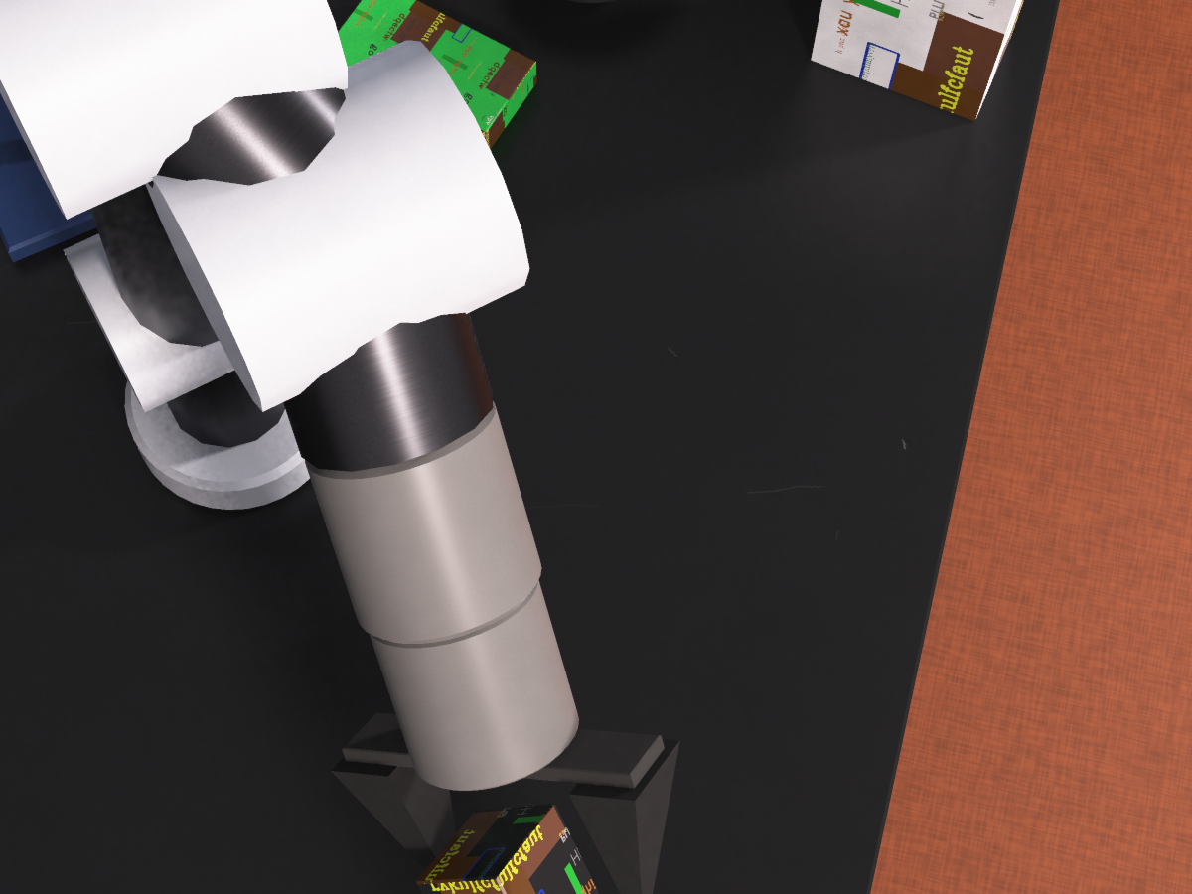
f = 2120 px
Work out how far the spot at (847, 48) is from the camera's viewpoint. Answer in a sentence.
Answer: The distance between the lens and the spot at (847, 48) is 1219mm.
The spot at (86, 372) or the spot at (621, 865): which one is farther away from the camera? Answer in a sentence.
Answer: Of the spot at (86, 372) and the spot at (621, 865), the one sitting further away is the spot at (86, 372).
depth of the spot at (940, 595)
Answer in a sentence.
Answer: The spot at (940, 595) has a depth from the camera of 1931mm.
the depth at the spot at (892, 419)? Answer in a sentence.
Answer: By my estimate, the spot at (892, 419) is 1160mm from the camera.
Please tell me the depth of the spot at (674, 234) as seen from the camera. Answer in a sentence.
Answer: Measured from the camera, the spot at (674, 234) is 1201mm away.
Give me the depth of the spot at (90, 227). Answer in a sentence.
Answer: The camera depth at the spot at (90, 227) is 1193mm.
